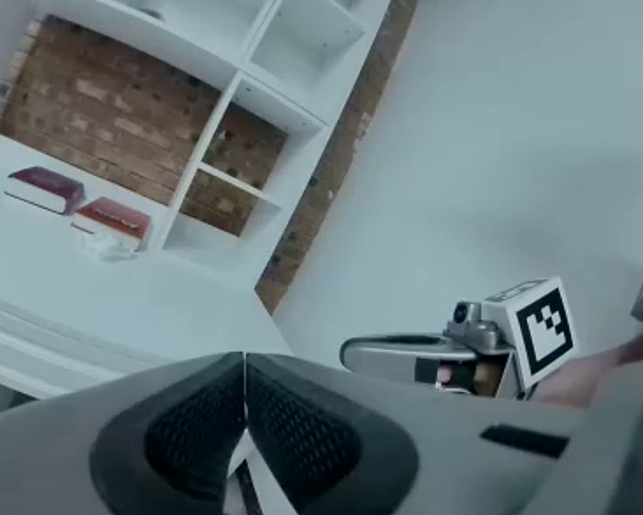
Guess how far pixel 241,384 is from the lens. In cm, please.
About 10.2 centimetres.
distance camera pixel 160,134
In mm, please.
Approximately 697 millimetres.
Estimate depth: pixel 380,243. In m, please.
Maybe 0.907 metres.
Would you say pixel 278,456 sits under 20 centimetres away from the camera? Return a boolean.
true
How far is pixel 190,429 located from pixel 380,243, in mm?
That's roughly 875 millimetres.
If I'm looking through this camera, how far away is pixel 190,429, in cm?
About 7.0 centimetres from the camera.
